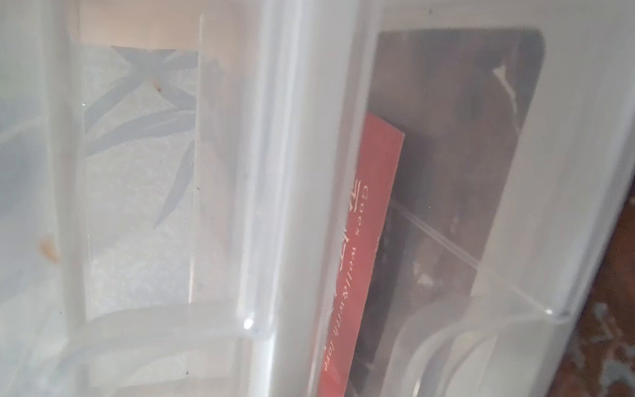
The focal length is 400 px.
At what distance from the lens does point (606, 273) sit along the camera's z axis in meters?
0.086

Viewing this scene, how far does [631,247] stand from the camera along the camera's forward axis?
3.21 inches

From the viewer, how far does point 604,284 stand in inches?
3.38

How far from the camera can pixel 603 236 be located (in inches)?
3.36

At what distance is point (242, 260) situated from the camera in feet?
0.231

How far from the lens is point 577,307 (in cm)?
8.8

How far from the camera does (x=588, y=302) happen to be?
0.291 feet
